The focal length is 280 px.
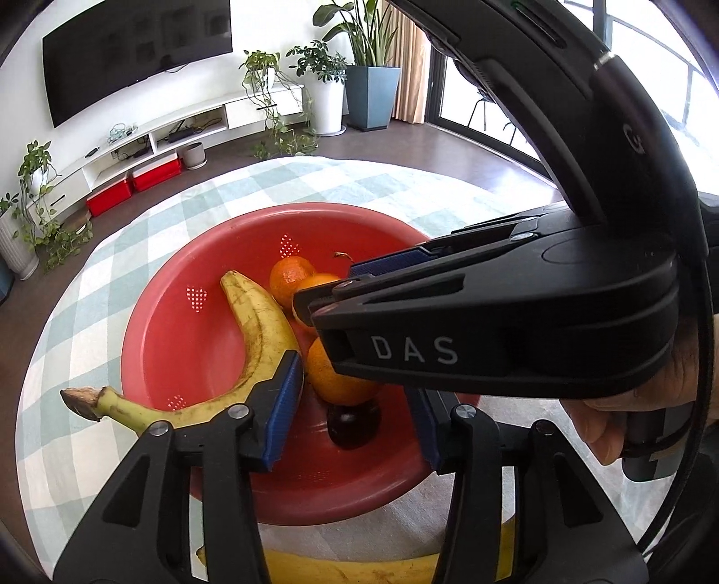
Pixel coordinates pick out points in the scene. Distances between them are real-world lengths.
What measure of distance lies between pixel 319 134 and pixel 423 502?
83.63 inches

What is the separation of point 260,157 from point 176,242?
5.085 ft

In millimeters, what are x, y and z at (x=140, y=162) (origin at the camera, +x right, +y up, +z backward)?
(-1298, 770, -1210)

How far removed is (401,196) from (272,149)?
1.618 m

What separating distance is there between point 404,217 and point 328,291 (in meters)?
0.187

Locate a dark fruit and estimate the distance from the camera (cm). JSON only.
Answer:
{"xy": [353, 425], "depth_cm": 11.6}

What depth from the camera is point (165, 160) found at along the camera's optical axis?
4.477 ft

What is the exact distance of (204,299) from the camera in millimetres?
170

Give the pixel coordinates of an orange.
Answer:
(335, 375)

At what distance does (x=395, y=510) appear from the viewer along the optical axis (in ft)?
0.358

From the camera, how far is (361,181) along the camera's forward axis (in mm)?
332

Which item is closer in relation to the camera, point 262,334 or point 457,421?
point 457,421

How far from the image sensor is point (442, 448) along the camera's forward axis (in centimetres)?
6.1

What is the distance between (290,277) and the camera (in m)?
0.175

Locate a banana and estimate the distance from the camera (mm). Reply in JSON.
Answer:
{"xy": [261, 333], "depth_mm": 148}

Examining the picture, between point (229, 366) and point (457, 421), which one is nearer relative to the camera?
point (457, 421)

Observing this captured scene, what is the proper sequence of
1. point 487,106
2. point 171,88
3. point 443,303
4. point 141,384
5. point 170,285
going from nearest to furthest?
1. point 443,303
2. point 141,384
3. point 170,285
4. point 171,88
5. point 487,106

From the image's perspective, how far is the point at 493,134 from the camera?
6.611 ft

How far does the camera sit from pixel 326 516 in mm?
69

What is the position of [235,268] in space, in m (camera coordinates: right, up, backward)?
(-0.081, 0.014, -0.184)
